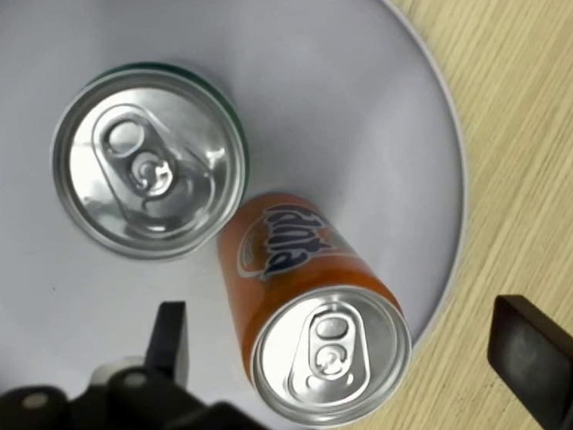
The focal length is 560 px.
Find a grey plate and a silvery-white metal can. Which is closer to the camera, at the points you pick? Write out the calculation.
Grey plate: pixel (33, 305), depth ≈ 28.3 cm
Silvery-white metal can: pixel (151, 154), depth ≈ 15.6 cm
Compare the depths: 15.6 < 28.3
Closer to the camera: silvery-white metal can
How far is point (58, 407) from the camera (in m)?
0.103
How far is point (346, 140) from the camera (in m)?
0.263
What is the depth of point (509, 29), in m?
0.252
